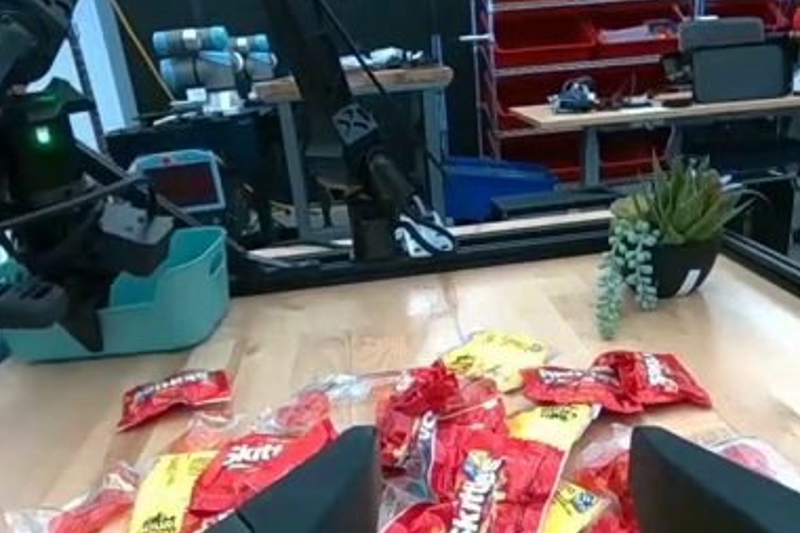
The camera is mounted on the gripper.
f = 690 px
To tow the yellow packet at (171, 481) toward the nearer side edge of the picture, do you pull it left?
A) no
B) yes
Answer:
B
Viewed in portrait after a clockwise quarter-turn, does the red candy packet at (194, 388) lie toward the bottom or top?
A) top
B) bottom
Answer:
A
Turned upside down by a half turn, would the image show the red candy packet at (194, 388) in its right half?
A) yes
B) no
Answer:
A
